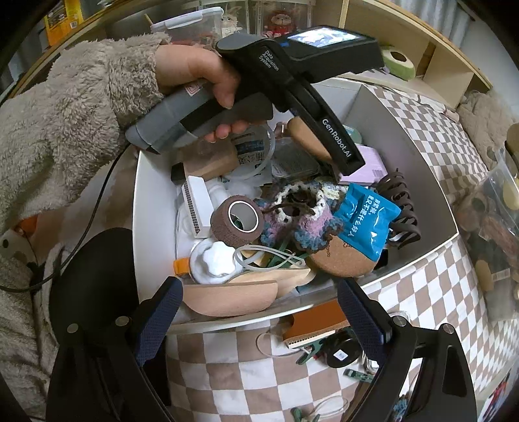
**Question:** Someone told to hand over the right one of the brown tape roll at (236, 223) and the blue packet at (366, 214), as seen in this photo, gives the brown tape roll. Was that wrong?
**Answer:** Yes

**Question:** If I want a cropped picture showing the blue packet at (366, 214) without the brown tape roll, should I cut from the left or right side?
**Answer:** Left

